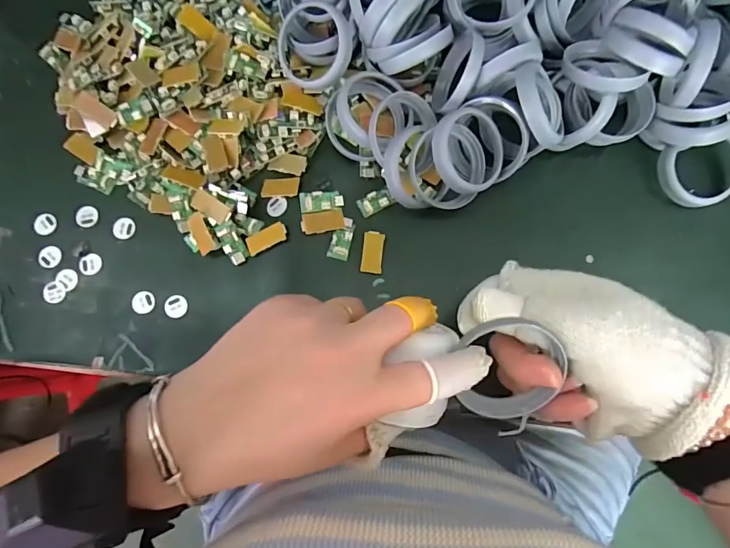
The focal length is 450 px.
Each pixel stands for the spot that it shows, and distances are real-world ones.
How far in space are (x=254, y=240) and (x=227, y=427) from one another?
178 mm

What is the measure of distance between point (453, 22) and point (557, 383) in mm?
273

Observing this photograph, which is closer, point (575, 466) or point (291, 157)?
point (291, 157)

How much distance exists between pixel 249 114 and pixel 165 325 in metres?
0.173

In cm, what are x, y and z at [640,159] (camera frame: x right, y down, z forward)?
(21.7, -8.9, 35.0)

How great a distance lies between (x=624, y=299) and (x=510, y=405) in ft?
0.266

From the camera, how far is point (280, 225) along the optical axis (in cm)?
33.9

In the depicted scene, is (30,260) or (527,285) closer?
(527,285)

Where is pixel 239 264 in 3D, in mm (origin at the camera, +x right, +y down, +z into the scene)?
(-96, -7, 343)

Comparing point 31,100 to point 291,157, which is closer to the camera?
point 291,157

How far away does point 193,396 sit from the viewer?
201 mm

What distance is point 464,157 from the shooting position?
34.7cm

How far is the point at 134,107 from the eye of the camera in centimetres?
36.6

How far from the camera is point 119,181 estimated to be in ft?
1.208

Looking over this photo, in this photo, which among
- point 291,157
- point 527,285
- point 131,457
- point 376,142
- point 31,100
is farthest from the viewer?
point 31,100

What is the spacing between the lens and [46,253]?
0.359 meters

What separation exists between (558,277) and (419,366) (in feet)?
0.362

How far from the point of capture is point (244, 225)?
349 millimetres

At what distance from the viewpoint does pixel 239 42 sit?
0.375 metres

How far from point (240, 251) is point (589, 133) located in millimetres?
271

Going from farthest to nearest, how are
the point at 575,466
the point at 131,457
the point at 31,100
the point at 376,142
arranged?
the point at 575,466 > the point at 31,100 > the point at 376,142 > the point at 131,457

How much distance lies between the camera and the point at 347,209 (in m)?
0.348

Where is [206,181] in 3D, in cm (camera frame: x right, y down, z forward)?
(-12.2, -7.1, 35.2)
